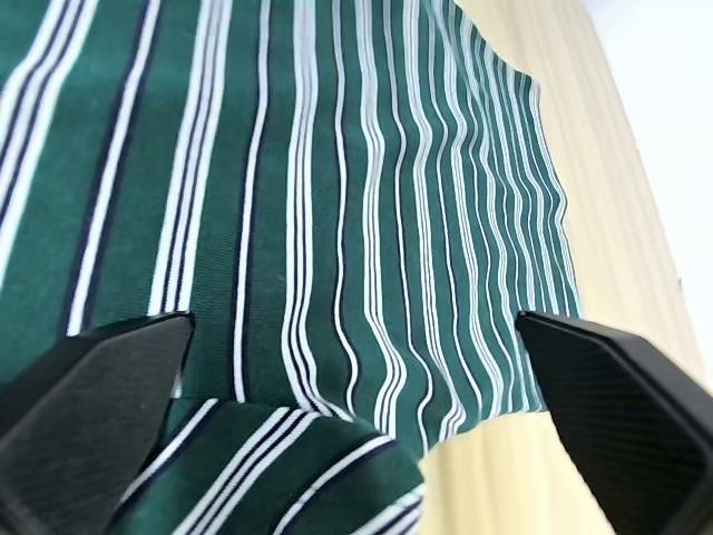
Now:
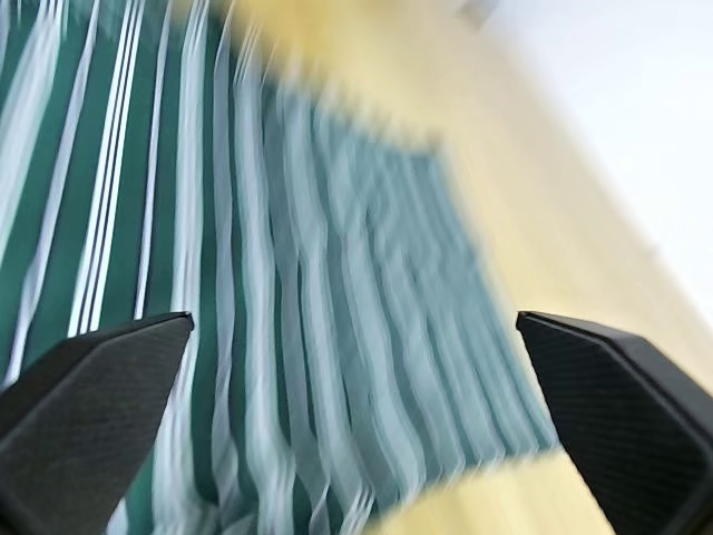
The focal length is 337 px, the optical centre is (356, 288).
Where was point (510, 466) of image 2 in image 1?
hidden
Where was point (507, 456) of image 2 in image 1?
hidden
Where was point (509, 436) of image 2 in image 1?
hidden
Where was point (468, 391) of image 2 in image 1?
hidden
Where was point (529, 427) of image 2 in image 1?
hidden
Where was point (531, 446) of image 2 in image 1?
hidden
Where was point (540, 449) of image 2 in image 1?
hidden
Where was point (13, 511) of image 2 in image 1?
on the gripper
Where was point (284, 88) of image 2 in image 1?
out of view
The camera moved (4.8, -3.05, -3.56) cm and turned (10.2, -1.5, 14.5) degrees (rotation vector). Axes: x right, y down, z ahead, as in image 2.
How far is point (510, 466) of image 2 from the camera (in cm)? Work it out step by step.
Match in image 1: hidden, so can't triangulate
Estimated depth ≈ 21.6 cm
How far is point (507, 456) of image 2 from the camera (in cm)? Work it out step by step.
Match in image 1: hidden, so can't triangulate
Estimated depth ≈ 21.9 cm
